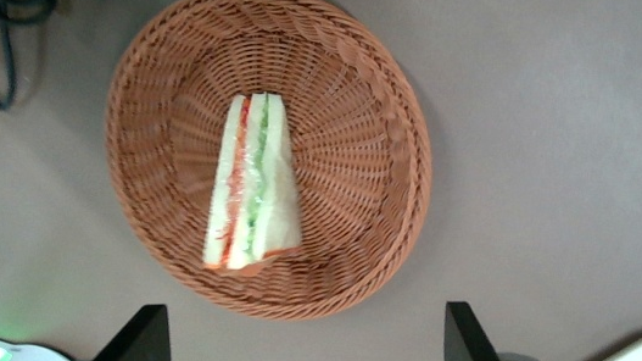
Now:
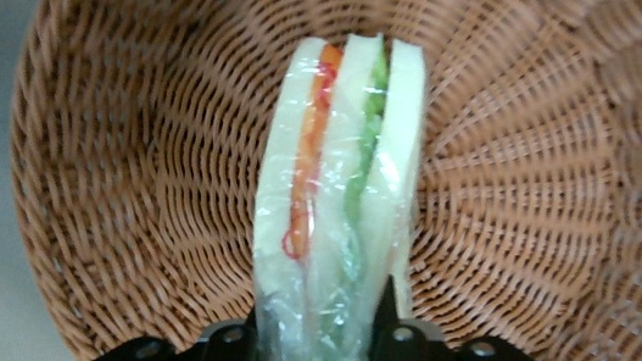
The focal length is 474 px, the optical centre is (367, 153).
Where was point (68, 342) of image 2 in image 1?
[139, 237]
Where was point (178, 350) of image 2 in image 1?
[193, 242]
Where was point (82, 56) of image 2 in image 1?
[133, 101]
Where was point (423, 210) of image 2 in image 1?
[298, 160]
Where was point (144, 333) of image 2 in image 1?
[174, 233]
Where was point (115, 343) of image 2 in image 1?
[161, 237]
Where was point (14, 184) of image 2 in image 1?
[108, 162]
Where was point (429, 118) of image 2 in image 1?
[296, 116]
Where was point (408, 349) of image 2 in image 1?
on the gripper
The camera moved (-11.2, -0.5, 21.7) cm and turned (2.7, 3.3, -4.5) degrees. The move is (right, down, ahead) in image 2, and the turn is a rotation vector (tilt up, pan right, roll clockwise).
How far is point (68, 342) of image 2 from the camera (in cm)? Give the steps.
Match in image 1: (139, 237)
Lens distortion: small
Corrected for the turn = (139, 237) rotated by (-2.7, -3.3, 4.5) degrees = (95, 243)
Parallax in y = 243 - 342 = -99 px
Pixels from centre = 243 - 153 = 90 px
Depth = (focal length * move down - pixels from centre * move ahead) / parallax = (474 * (-0.5) - 90 * 21.7) / (-99) = (-237 - 1953) / (-99) = -2190 / (-99) = 22.1 cm
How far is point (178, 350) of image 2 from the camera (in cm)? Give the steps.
Match in image 1: (193, 242)
Lens distortion: small
Corrected for the turn = (193, 242) rotated by (-2.7, -3.3, 4.5) degrees = (152, 252)
Parallax in y = 252 - 350 = -98 px
Pixels from centre = 252 - 153 = 99 px
Depth = (focal length * move down - pixels from centre * move ahead) / parallax = (474 * (-0.5) - 99 * 21.7) / (-98) = (-237 - 2148.3) / (-98) = -2385.3 / (-98) = 24.3 cm
